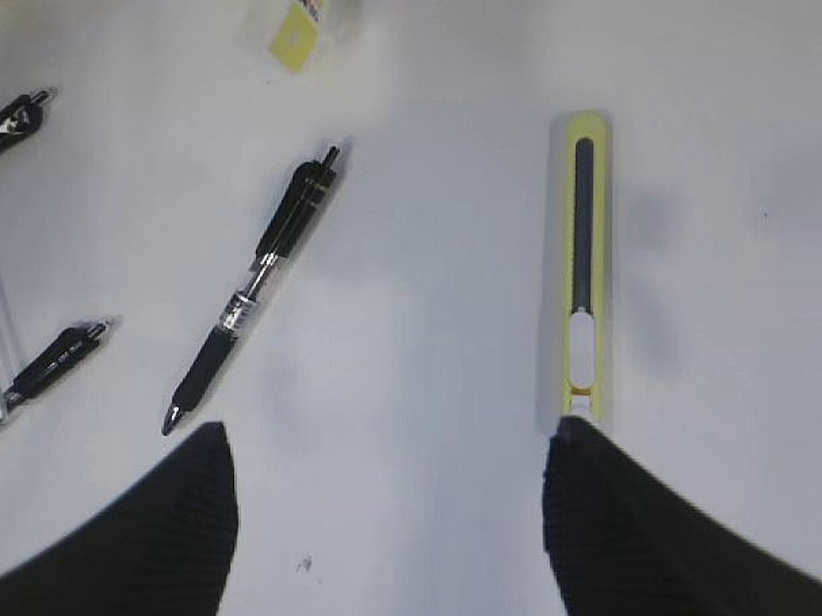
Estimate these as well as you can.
Distance from the claw tips to the yellow knife at [580, 271] is estimated at 0.151 m.
